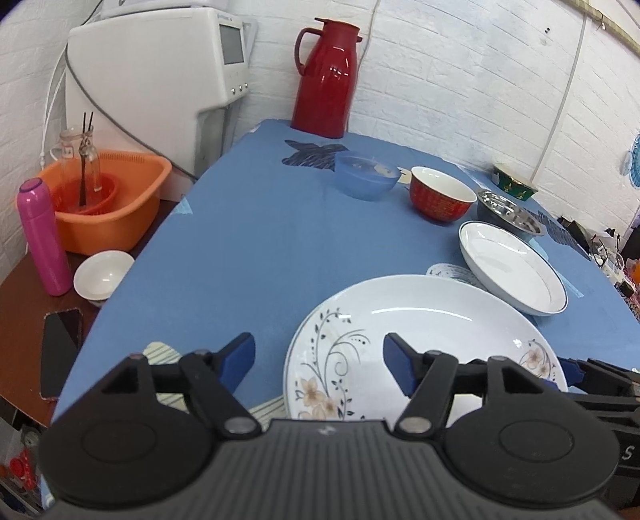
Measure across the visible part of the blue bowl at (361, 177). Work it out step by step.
Real size ≈ 8.5 cm
Edge pixels: (334, 168), (393, 187)
Size in the image = √((393 - 334)² + (187 - 168)²) = 62 px
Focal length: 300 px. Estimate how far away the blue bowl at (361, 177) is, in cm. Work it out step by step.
Depth = focal length · real size / size in the image = 300 · 8.5 / 62 = 41.1 cm
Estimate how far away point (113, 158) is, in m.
0.52
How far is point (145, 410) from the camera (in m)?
0.06
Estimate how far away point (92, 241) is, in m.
0.38
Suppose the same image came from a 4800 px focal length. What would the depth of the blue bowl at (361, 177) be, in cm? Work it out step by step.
Depth = focal length · real size / size in the image = 4800 · 8.5 / 62 = 658.1 cm
